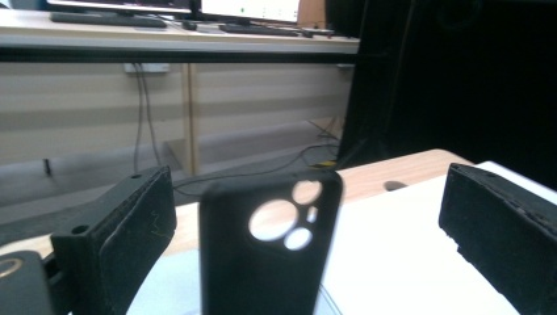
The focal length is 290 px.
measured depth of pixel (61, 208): 4.3 ft
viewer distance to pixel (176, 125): 4.5 ft
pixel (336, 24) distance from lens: 6.2 ft
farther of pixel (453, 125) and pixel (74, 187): pixel (74, 187)
